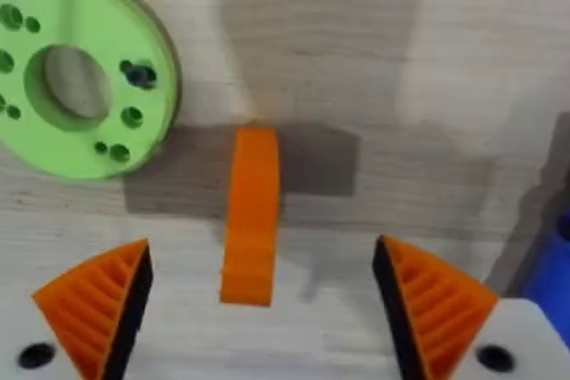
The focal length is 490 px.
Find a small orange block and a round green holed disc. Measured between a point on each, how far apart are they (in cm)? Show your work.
Small orange block: pixel (255, 184), depth ≈ 19.4 cm
Round green holed disc: pixel (84, 148), depth ≈ 22.4 cm
Difference across the image ≈ 8.1 cm
Depth difference = 22.4 - 19.4 = 3.0 cm
Straight-line distance = √(difference across the image² + depth difference²) = √(8.1² + 3.0²) = 8.6 cm
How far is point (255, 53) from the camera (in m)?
0.22
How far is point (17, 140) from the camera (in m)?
0.22
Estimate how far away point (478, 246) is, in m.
0.27
